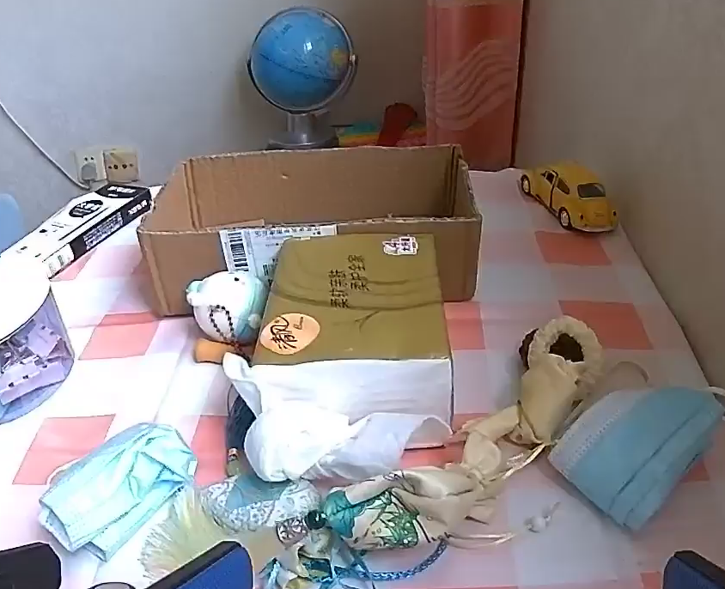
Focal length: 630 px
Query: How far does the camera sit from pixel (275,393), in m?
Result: 0.302 m
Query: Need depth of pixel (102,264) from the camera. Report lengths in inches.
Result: 21.3 in
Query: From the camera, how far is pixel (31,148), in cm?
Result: 146.9 cm
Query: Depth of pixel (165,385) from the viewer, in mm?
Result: 386 mm
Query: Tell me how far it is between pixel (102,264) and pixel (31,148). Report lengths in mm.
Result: 1178 mm
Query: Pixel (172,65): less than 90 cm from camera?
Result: No
